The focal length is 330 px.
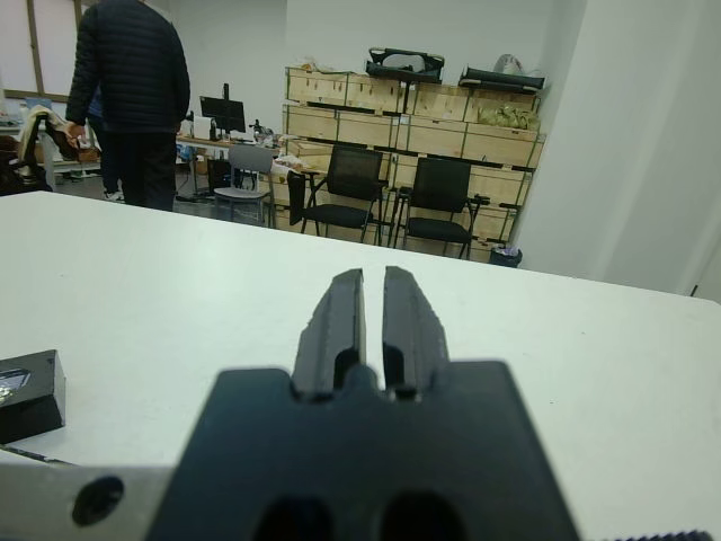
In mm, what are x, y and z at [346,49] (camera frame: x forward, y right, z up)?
(2866, -219, 2067)

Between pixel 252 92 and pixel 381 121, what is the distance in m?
1.72

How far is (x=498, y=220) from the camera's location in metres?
2.66

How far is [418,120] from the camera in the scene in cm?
251.9

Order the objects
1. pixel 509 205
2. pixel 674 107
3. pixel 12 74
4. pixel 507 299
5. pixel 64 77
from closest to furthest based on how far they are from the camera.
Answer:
pixel 507 299 < pixel 674 107 < pixel 509 205 < pixel 12 74 < pixel 64 77

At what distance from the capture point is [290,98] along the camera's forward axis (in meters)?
2.87

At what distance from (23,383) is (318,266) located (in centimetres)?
35.1

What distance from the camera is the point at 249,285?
16.41 inches

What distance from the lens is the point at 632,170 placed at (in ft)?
6.89

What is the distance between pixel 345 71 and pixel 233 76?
1446 millimetres

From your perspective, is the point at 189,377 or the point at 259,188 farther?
the point at 259,188

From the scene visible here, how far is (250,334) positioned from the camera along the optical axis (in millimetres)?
320

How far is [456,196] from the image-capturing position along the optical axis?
2.49 meters

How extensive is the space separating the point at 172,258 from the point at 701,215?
282.9 cm

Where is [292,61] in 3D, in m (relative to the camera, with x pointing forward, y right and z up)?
(2.949, -0.703, 2.018)

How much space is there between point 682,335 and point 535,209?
2.18 m

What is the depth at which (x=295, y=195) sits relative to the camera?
2324mm

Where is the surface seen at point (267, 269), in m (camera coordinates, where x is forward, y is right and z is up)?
(0.473, -0.148, 0.028)

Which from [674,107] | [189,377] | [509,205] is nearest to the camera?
[189,377]

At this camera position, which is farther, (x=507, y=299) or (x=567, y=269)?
(x=567, y=269)

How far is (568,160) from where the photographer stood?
222.9cm

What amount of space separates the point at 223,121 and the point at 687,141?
3963 millimetres

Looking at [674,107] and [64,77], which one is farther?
[64,77]
